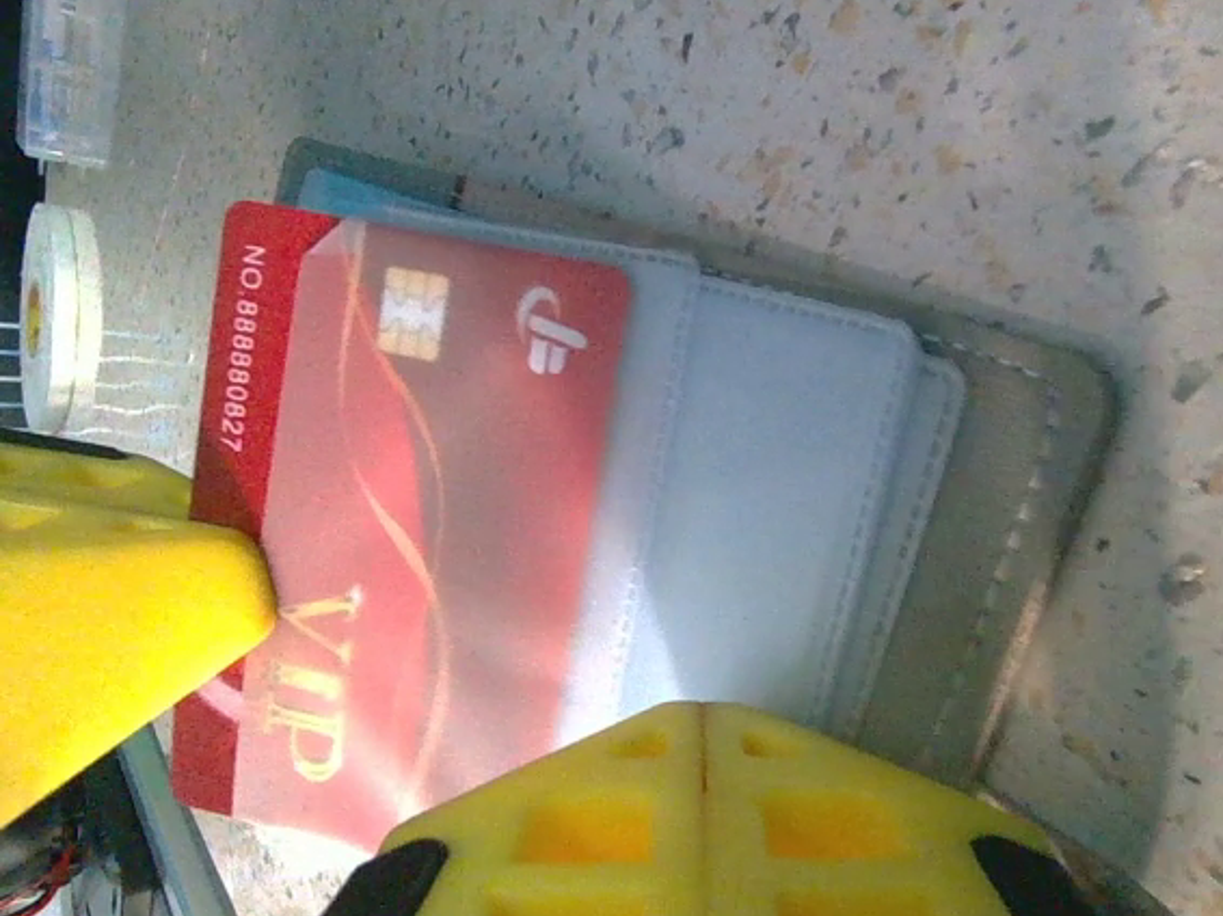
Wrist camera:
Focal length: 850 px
- longest extent of the red credit card: 0.084 metres
- distance from camera to the red credit card: 0.109 metres
